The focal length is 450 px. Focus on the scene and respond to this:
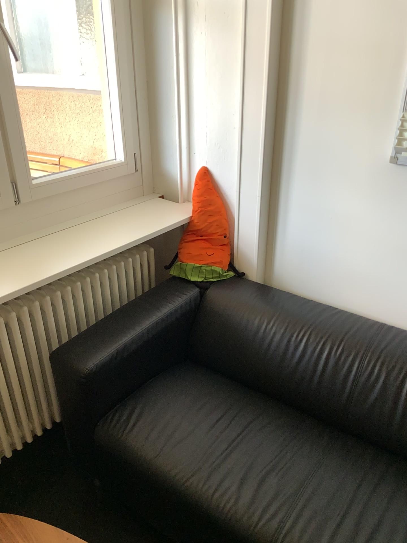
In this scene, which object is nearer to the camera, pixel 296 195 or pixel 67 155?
pixel 296 195

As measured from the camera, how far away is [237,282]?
203cm

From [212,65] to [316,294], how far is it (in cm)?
103

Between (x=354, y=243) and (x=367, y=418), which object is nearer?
(x=367, y=418)

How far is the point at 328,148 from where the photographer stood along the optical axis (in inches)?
64.6

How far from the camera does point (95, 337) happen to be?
6.08ft

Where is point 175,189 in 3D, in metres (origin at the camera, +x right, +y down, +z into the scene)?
(-0.13, -0.36, 2.12)

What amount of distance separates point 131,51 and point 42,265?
1085mm

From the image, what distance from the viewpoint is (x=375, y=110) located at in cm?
148

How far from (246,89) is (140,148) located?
0.70 m

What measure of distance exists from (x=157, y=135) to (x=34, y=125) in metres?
1.09

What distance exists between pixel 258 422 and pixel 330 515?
1.32ft

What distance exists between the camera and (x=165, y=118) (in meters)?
2.03

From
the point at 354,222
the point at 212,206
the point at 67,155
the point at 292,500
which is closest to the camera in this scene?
the point at 292,500

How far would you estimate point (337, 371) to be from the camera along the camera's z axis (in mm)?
1580

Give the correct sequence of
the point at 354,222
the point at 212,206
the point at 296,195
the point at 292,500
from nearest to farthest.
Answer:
the point at 292,500
the point at 354,222
the point at 296,195
the point at 212,206

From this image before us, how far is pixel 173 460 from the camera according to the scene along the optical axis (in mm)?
1405

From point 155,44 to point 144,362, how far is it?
4.45 ft

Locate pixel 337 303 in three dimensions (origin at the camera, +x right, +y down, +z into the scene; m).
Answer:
(0.55, 0.16, 1.85)

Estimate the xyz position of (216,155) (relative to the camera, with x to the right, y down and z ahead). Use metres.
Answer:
(0.06, -0.48, 1.95)

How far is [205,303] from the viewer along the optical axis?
1.89 meters

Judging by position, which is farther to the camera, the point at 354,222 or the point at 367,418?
the point at 354,222

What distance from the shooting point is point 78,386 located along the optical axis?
5.43ft
